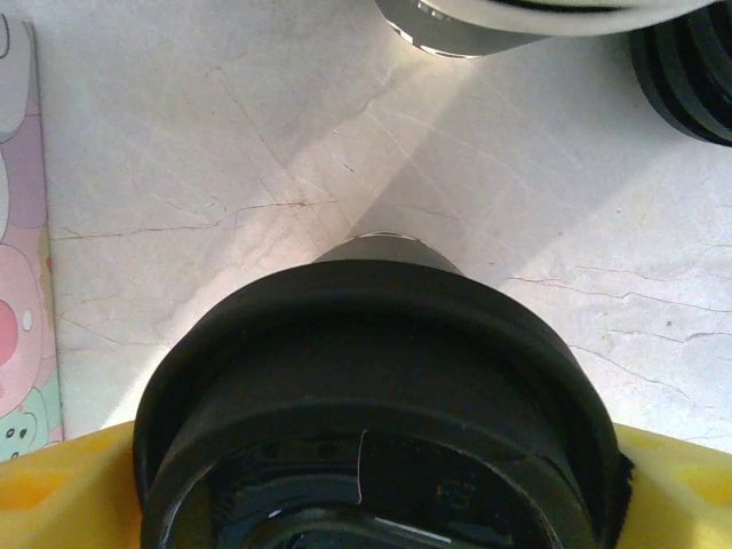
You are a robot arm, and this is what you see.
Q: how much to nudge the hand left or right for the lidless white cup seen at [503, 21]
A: 1.9cm right or so.
